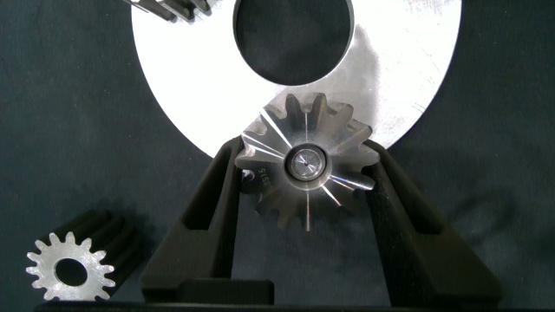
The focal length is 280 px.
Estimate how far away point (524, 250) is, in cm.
14.7
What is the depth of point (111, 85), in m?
0.132
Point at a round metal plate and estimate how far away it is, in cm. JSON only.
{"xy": [212, 94], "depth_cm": 12.7}
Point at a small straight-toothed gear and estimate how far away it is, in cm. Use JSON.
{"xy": [305, 155], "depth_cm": 10.1}
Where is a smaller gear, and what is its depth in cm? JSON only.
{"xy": [68, 252], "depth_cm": 12.7}
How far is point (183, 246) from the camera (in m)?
0.071
